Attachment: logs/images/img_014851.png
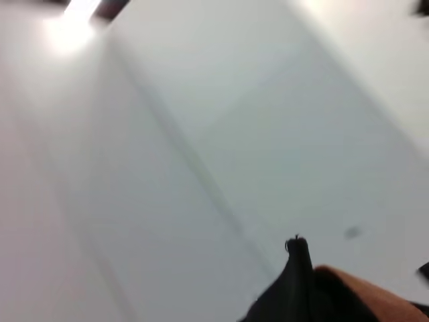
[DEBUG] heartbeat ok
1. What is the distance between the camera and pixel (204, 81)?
101.7 centimetres
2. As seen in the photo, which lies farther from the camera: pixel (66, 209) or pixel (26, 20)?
Pixel (26, 20)
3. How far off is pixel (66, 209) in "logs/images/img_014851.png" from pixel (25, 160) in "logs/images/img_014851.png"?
9.8 centimetres
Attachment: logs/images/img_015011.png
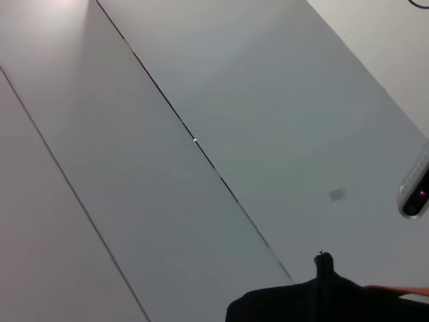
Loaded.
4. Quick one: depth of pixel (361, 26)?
170.5 centimetres
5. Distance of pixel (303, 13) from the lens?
89.4 centimetres
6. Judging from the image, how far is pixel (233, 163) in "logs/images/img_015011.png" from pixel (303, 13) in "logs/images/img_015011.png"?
36.4 centimetres
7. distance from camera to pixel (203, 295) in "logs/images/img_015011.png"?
74.2 centimetres
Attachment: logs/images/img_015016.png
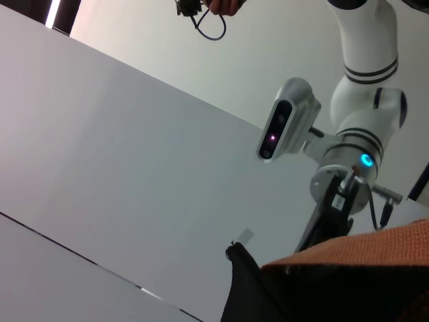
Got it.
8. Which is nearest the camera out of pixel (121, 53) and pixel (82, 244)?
Pixel (82, 244)
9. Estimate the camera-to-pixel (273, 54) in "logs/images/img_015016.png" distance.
168.1 centimetres
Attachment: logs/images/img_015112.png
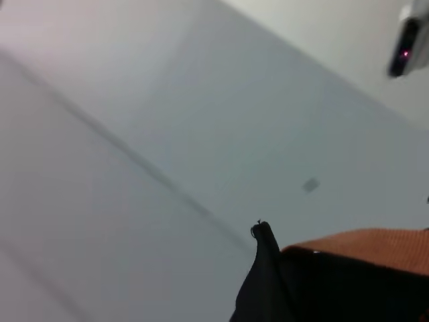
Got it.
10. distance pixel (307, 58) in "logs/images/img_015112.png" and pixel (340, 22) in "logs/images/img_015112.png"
8.5 centimetres
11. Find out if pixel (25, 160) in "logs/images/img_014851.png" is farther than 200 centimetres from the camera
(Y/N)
N
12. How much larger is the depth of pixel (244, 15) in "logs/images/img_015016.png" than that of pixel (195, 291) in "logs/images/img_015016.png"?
88.8 centimetres
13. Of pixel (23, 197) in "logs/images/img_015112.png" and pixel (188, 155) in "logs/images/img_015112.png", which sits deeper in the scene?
Pixel (188, 155) in "logs/images/img_015112.png"
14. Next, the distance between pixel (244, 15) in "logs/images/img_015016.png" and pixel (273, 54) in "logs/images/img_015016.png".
20.4 centimetres
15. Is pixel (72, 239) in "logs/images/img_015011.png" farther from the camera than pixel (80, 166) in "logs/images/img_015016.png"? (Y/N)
N
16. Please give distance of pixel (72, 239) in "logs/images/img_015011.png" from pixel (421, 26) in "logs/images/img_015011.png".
156.4 centimetres
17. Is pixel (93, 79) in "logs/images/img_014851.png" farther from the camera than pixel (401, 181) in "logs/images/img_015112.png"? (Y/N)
Y
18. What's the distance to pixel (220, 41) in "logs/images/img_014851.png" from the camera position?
100.8 centimetres
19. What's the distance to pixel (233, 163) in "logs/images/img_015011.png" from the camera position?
95.8 centimetres
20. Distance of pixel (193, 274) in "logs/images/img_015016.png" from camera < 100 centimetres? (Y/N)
Y
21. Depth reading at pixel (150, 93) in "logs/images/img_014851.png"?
99.6 centimetres
